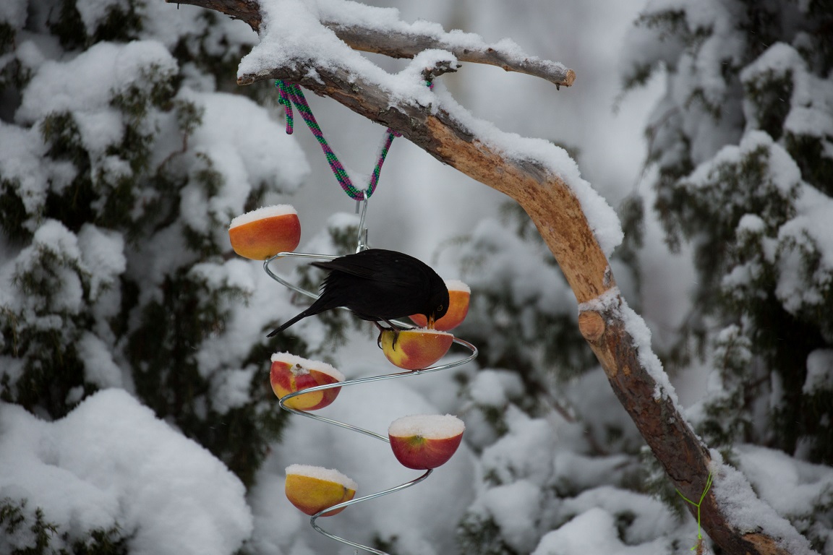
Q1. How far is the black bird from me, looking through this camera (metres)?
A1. 1.02

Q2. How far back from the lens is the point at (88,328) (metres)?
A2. 1.54

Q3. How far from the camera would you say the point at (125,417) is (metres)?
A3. 1.42

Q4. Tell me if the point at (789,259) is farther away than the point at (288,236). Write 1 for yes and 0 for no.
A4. 1

